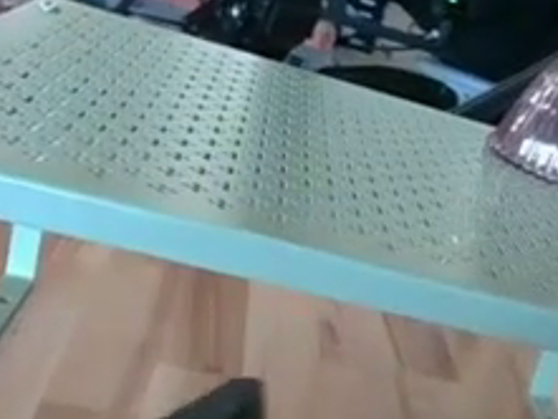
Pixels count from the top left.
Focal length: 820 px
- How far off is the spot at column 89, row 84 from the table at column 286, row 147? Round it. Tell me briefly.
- I'd say 7 cm.
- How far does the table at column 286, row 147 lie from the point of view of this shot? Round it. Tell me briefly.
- The table at column 286, row 147 sits about 29 cm away.
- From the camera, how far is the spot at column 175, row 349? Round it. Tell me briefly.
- Its depth is about 45 cm.
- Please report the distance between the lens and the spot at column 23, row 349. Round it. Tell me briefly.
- Maybe 42 cm.
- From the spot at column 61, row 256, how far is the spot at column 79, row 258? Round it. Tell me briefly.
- Roughly 1 cm.
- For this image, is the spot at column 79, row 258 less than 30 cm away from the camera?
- no
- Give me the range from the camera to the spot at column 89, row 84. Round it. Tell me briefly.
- I'd say 30 cm.
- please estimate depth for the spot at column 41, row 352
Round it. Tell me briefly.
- The depth is 42 cm.
